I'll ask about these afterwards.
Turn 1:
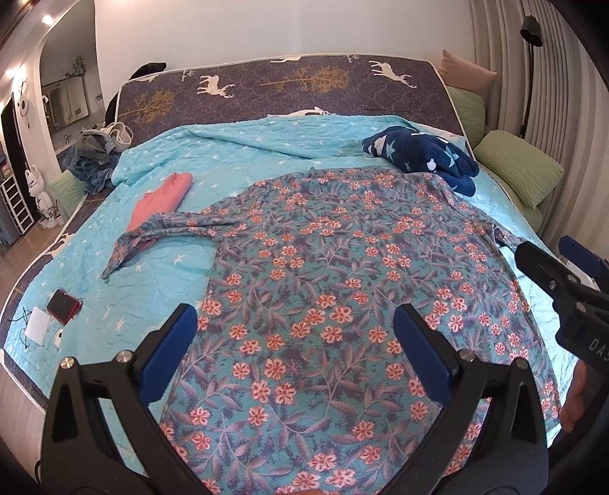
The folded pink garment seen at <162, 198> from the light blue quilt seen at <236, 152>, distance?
36.5 cm

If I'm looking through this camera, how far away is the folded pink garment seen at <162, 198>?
52.9 cm

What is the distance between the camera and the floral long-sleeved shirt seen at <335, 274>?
26.3 cm

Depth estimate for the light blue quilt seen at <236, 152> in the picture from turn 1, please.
79.7 cm

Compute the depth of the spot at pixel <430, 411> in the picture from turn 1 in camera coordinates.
13.1 cm

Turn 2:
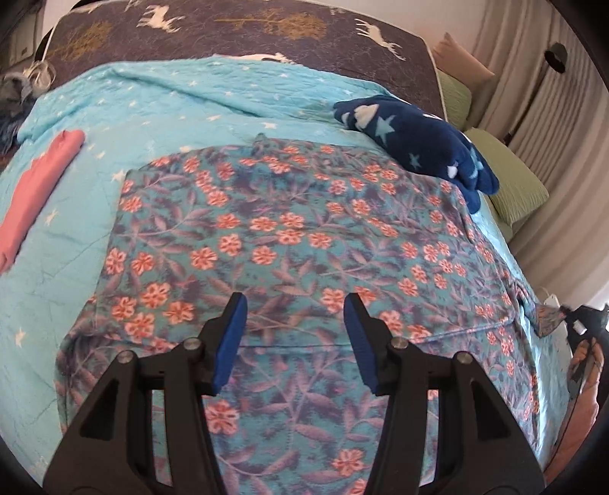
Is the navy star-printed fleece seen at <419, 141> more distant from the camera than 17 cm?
Yes

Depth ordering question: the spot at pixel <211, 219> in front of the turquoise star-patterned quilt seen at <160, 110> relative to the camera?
Yes

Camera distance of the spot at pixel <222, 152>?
22.2 cm

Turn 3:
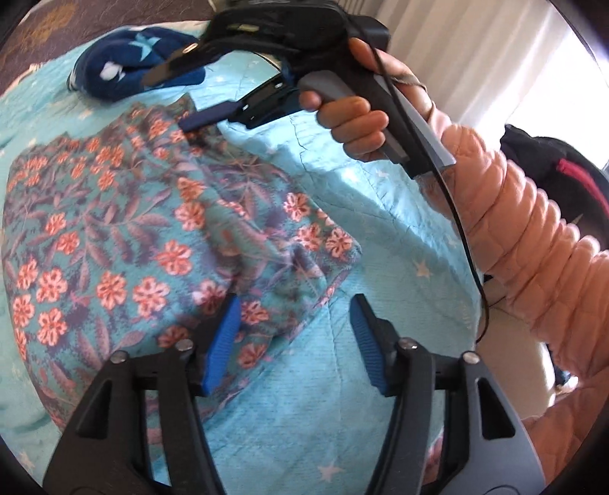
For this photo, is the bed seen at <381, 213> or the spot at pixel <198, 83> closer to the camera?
The bed seen at <381, 213>

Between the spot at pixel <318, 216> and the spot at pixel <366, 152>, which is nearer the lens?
The spot at pixel <366, 152>

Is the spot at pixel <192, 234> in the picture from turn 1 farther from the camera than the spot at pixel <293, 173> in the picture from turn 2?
Yes

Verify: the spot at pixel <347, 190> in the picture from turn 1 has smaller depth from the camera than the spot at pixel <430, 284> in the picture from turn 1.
No

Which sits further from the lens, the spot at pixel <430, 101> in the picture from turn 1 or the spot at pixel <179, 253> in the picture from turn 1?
The spot at pixel <430, 101> in the picture from turn 1

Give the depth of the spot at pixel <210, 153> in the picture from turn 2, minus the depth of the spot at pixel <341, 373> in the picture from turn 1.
4.4 cm

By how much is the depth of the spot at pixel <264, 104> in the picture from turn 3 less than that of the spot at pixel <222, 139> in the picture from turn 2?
10.4 cm

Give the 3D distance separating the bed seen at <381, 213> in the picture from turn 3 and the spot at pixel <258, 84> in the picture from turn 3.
40.7 cm

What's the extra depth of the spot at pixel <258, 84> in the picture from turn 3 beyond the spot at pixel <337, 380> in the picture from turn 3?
28.9 cm

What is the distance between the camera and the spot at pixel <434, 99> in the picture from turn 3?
69.1 cm

